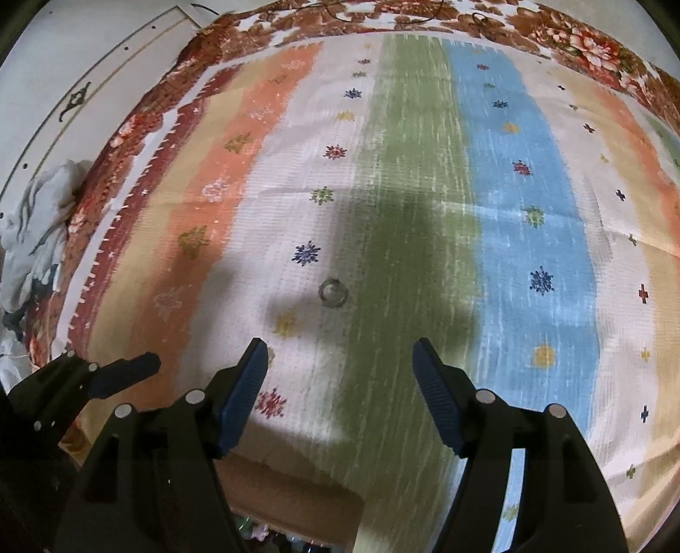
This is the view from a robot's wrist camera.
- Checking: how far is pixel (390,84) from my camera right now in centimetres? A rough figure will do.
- 29 centimetres
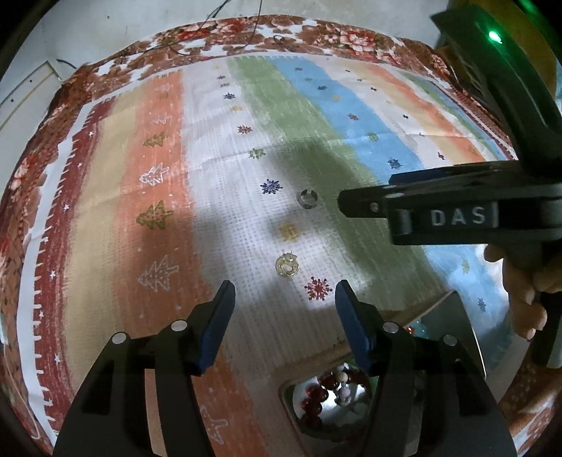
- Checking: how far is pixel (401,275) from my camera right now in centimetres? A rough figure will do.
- 20 centimetres
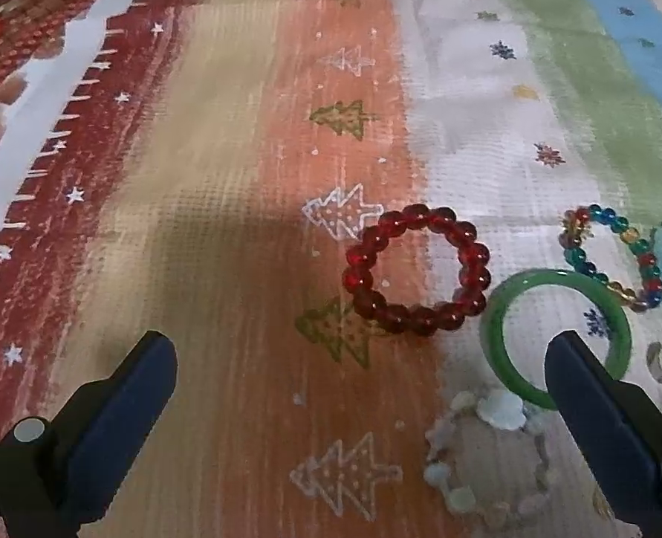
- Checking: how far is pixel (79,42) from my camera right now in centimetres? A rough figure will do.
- 34 centimetres
